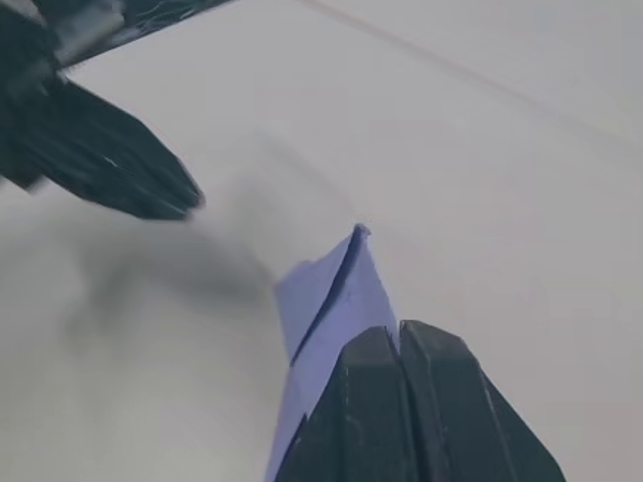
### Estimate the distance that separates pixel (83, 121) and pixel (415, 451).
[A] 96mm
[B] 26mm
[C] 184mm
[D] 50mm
[C]

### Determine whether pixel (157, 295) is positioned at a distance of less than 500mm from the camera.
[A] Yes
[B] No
[A]

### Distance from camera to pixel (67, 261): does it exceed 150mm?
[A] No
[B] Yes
[B]

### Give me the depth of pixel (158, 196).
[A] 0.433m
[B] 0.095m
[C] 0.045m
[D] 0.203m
[D]

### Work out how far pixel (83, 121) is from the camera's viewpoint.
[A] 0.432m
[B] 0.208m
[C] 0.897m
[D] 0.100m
[B]

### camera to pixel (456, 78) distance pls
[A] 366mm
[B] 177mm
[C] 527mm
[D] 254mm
[A]

